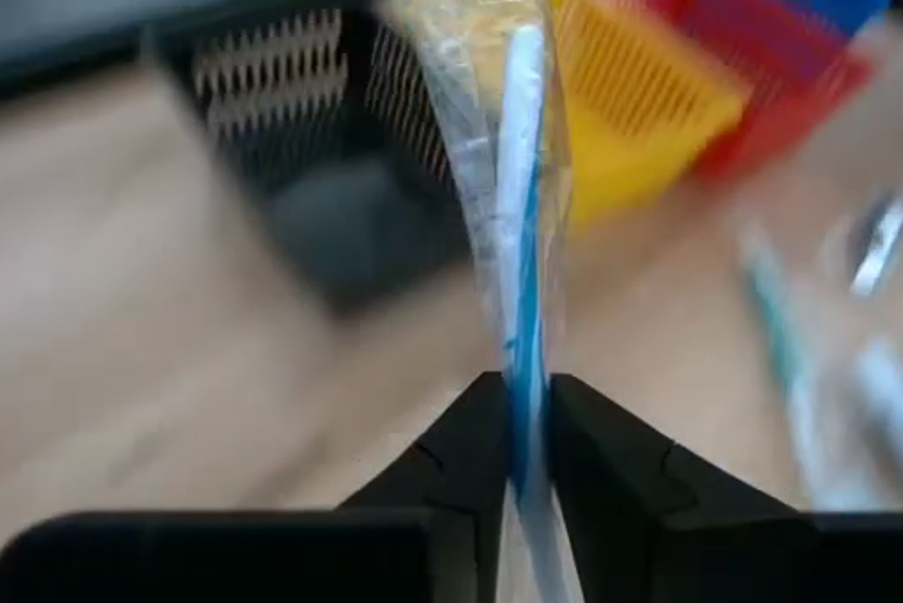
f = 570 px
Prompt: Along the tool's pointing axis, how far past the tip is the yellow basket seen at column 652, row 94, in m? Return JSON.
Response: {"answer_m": 0.226}

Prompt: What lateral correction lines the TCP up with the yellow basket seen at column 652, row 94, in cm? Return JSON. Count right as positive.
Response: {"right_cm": 8.1}

